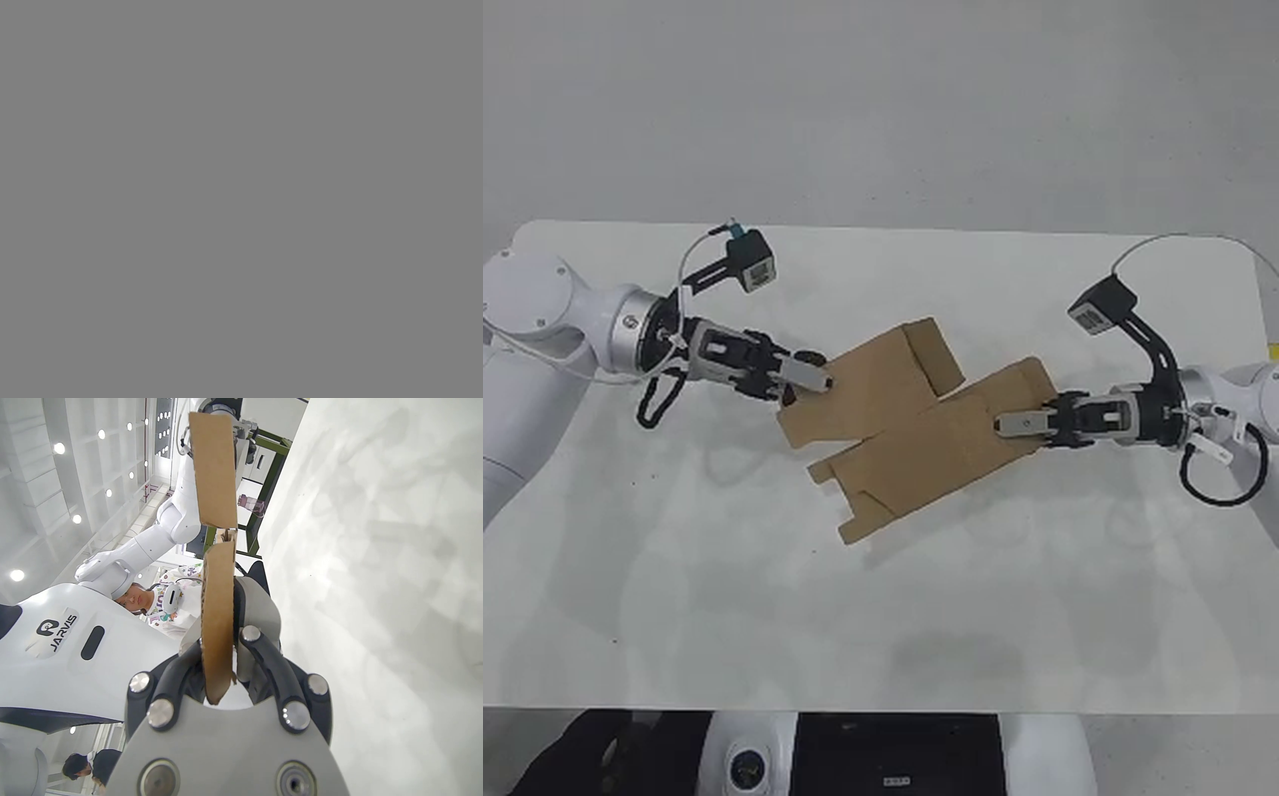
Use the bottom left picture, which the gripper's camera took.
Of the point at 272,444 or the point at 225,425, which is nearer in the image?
the point at 225,425

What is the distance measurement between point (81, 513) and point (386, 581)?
5.833 m

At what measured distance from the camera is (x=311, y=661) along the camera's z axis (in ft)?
1.042

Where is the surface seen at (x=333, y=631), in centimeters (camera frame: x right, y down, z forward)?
(14.5, 7.4, 27.8)

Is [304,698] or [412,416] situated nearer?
[304,698]

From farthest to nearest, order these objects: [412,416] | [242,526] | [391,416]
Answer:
[242,526] > [391,416] > [412,416]

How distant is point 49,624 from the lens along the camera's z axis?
0.967 ft

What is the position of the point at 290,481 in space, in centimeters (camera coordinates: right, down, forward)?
(13.5, -28.7, 50.3)

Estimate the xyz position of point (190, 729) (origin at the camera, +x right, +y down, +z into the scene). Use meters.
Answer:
(-0.016, 0.045, 0.053)

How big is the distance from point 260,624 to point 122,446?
21.223ft

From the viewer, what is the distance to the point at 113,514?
192.62 inches

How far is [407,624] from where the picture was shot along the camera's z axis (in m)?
0.177

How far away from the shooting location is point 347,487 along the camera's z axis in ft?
0.946

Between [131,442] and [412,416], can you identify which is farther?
[131,442]

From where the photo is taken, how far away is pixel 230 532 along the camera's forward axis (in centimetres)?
9.2

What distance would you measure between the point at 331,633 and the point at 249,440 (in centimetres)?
30.6

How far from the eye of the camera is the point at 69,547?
155.47 inches

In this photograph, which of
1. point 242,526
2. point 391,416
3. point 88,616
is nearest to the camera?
point 391,416

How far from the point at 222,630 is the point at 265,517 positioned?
2.229 feet

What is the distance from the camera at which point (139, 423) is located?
469.8 cm

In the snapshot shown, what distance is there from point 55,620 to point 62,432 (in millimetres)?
5092

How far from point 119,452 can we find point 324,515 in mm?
6214

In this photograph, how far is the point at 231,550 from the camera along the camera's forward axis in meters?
0.086
